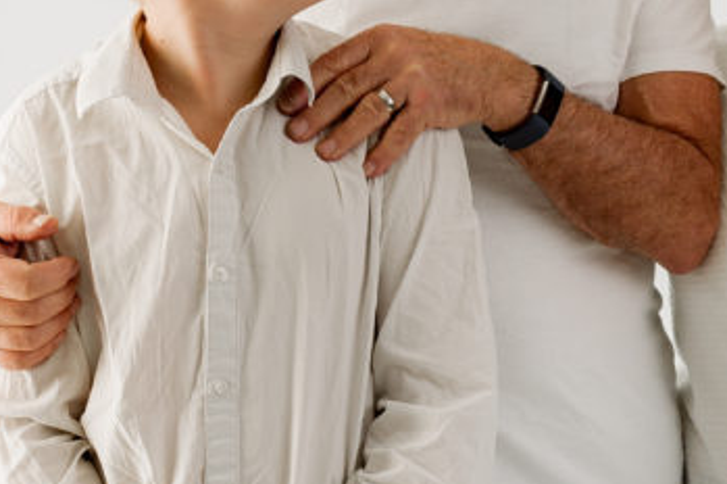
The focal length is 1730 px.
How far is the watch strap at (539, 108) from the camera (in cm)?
173.5
